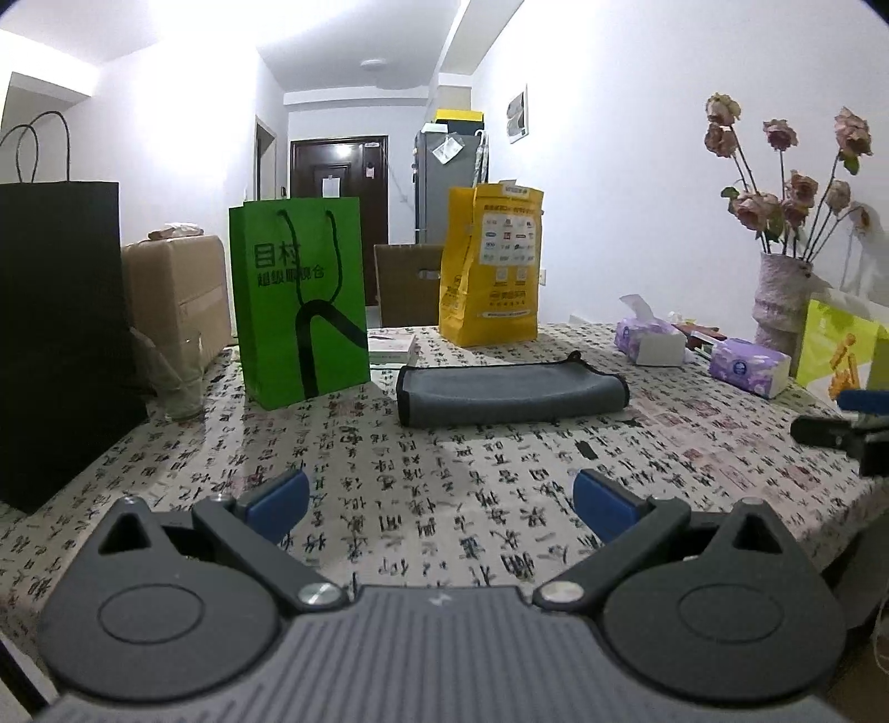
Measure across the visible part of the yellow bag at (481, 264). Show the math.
True size ≈ 19.5 cm
Edges: (442, 262), (539, 267)
Apparent size = √((539 − 442)² + (267 − 262)²) = 97 px
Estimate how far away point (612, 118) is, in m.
1.325
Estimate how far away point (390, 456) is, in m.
0.422
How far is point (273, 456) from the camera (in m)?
0.411
